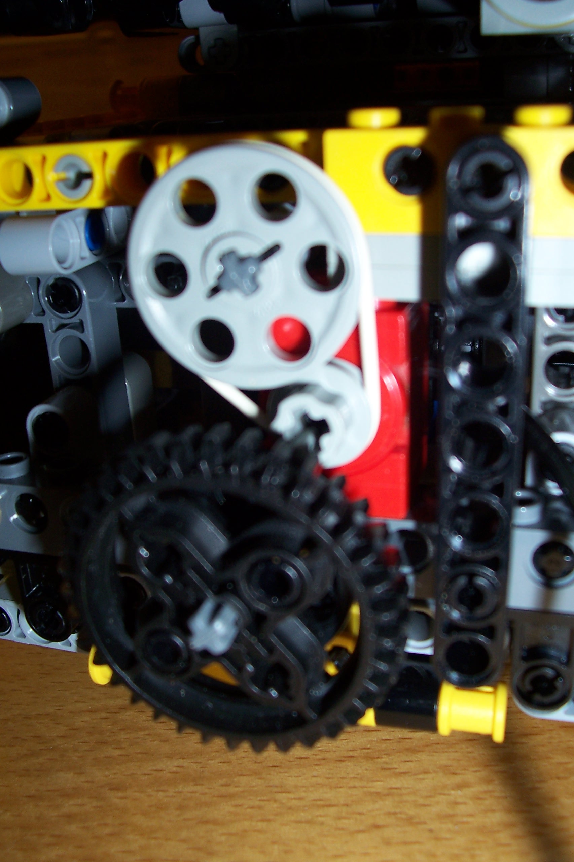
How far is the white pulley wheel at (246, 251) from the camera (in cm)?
8.2
